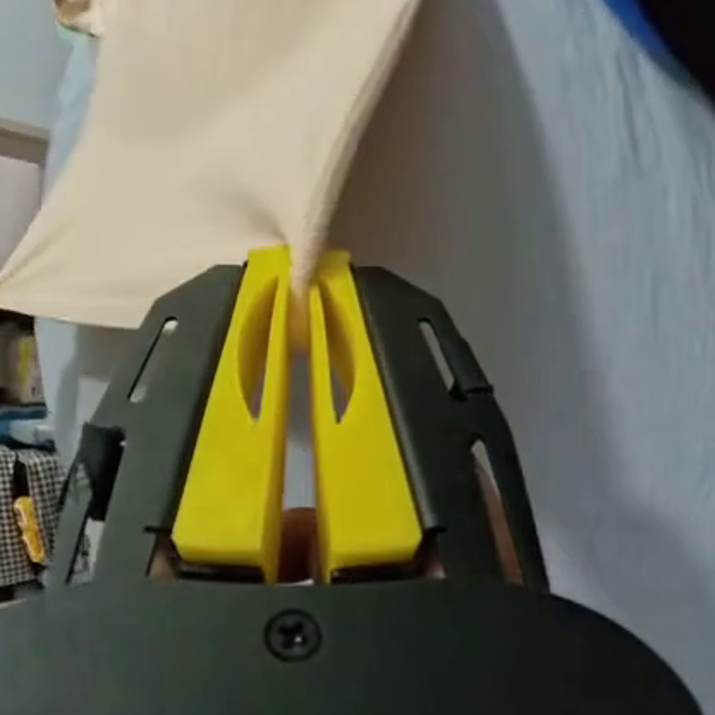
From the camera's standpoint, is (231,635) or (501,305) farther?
(501,305)

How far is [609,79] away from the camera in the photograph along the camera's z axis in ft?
0.847

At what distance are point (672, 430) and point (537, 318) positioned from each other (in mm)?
112

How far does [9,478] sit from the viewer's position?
155.5 cm

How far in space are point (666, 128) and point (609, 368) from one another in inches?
6.06

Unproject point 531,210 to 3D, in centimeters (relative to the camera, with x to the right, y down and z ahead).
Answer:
(11.9, -9.4, 30.0)

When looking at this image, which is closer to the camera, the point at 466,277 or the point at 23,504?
the point at 466,277

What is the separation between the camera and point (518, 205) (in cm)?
30.5

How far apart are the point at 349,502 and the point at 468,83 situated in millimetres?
340

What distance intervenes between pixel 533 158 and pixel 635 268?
0.100m

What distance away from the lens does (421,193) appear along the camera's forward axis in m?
0.344

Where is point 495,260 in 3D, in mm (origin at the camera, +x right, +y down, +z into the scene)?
(96, -64, 318)

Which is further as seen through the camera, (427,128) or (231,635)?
(427,128)

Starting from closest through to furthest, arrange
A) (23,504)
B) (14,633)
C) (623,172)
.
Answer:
(14,633) → (623,172) → (23,504)

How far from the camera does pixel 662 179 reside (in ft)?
0.819

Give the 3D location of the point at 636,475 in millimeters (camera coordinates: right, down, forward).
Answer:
(174, 78, 272)

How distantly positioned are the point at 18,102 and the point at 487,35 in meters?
3.086

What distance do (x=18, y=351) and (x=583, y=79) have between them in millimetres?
2532

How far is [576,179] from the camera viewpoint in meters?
0.281

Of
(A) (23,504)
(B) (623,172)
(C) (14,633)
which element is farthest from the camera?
(A) (23,504)

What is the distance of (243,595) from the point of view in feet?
0.179

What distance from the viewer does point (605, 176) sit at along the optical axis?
27.0 cm

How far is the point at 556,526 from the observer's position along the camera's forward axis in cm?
30.2
